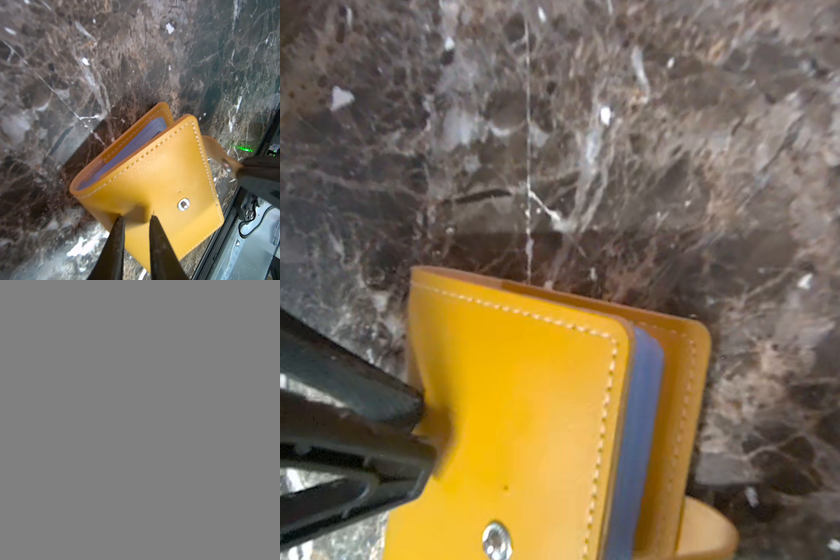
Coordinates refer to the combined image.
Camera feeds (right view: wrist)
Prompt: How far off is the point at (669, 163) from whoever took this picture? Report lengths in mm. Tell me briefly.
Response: Approximately 136 millimetres.

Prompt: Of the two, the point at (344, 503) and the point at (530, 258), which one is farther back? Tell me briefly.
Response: The point at (530, 258), by depth.

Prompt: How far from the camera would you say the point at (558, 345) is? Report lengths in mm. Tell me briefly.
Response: Approximately 113 millimetres.

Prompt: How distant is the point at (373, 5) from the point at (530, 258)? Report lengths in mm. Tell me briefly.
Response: My estimate is 83 millimetres.

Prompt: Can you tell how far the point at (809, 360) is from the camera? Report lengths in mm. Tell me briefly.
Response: It's roughly 122 millimetres from the lens.

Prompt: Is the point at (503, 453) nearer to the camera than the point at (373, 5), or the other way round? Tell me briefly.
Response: The point at (503, 453) sits closer.

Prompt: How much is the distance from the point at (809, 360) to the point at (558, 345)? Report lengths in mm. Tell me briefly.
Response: Roughly 59 millimetres in a straight line.

